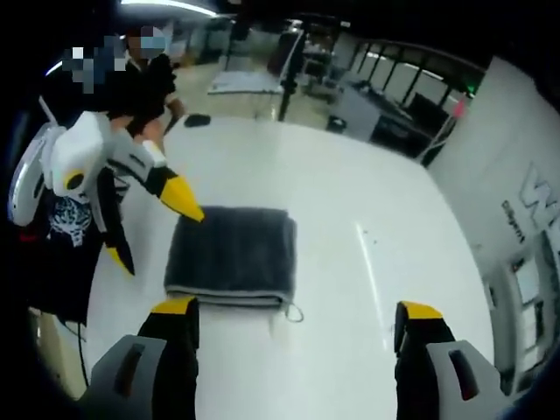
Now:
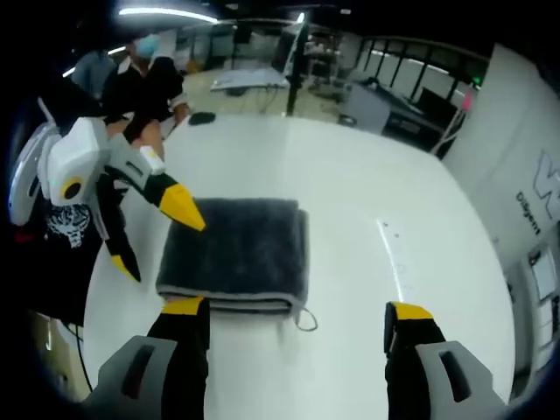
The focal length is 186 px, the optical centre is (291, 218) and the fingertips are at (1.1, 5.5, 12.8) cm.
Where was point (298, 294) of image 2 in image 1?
[288, 291]
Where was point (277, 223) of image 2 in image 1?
[269, 229]
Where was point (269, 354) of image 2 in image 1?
[262, 343]
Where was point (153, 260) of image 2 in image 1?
[150, 259]
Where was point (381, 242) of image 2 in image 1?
[360, 248]
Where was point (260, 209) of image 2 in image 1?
[254, 216]
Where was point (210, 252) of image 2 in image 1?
[211, 255]
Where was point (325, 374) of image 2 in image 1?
[311, 361]
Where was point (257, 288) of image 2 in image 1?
[252, 286]
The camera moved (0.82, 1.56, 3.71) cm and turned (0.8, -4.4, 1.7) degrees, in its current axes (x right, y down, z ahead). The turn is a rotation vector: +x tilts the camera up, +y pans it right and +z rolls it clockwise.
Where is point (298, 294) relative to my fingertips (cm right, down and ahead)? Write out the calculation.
In image 1: (288, 291)
Lens distortion: small
Without the rotation = (288, 291) rotated by (-0.8, 4.4, -1.7) degrees = (305, 294)
Shift in x = 305 - 298 = 7 px, too small to triangulate
Estimated depth: about 19.5 cm
Right of the camera: about 0.8 cm
Down from the camera: about 8.5 cm
Offset = (right, down, depth) - fingertips = (0.8, 8.5, 19.5) - (1.1, 5.5, 12.8) = (-0.3, 3.0, 6.7) cm
Between the fingers? no
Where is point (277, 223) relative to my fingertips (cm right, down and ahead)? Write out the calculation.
In image 1: (269, 229)
Lens distortion: small
Without the rotation = (269, 229) rotated by (-0.8, 4.4, -1.7) degrees = (284, 232)
Shift in y = 232 - 223 = 9 px, too small to triangulate
Estimated depth: about 24.5 cm
Right of the camera = (x - centre x) * depth / focal length = (277 - 291) * 24.5 / 186 = -1.8 cm
Down from the camera = (y - centre y) * depth / focal length = (223 - 218) * 24.5 / 186 = 0.7 cm
Offset = (right, down, depth) - fingertips = (-1.8, 0.7, 24.5) - (1.1, 5.5, 12.8) = (-2.9, -4.8, 11.7) cm
Between the fingers? no
